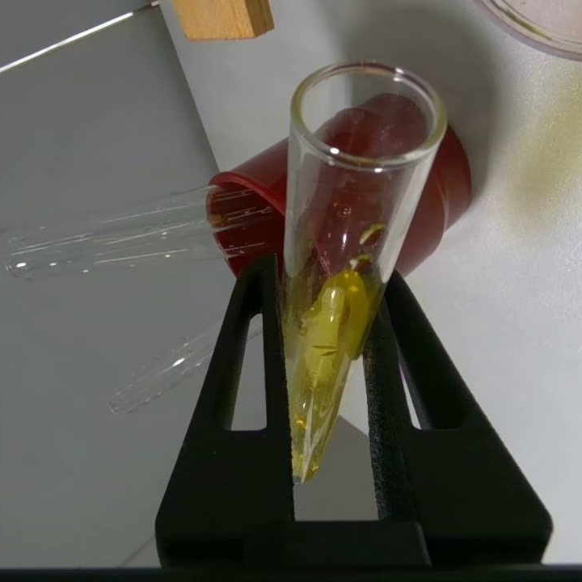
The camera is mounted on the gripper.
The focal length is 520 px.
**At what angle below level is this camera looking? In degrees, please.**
23

